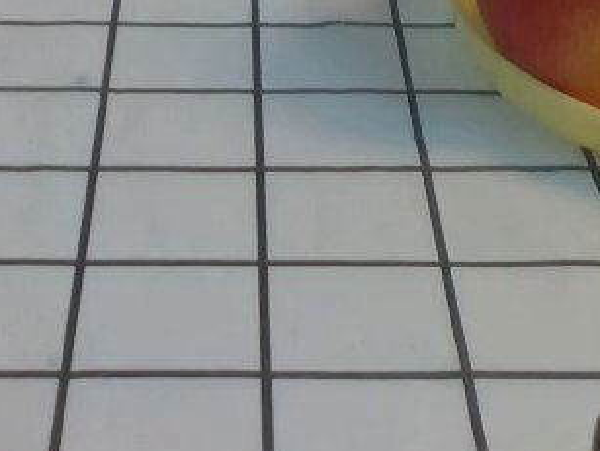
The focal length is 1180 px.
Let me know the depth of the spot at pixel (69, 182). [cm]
33.4 cm

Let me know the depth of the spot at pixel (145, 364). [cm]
28.3 cm

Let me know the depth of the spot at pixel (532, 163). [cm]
34.8 cm

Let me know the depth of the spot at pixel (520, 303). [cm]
30.4 cm

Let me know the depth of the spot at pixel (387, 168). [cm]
34.4 cm

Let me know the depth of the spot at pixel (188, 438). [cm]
26.6 cm

